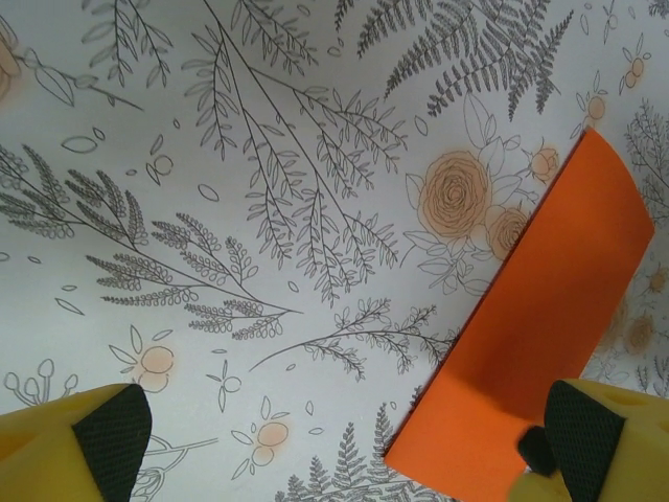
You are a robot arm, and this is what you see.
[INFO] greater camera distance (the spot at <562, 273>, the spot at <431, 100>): spot at <562, 273>
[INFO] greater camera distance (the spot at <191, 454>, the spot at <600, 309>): spot at <600, 309>
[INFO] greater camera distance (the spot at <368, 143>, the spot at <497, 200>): spot at <497, 200>
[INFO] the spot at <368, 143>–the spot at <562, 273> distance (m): 0.139
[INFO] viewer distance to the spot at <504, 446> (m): 0.230
